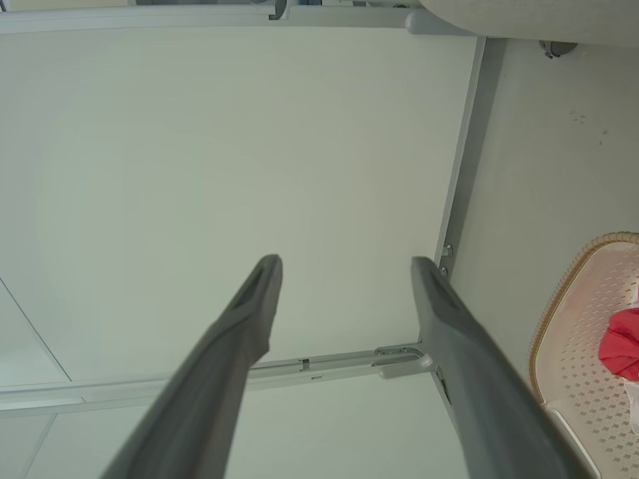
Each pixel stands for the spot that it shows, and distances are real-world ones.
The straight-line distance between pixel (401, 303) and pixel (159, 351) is 77.1 cm.
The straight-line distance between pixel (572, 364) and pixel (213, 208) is 75.8 cm.
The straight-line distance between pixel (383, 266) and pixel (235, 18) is 68.6 cm.
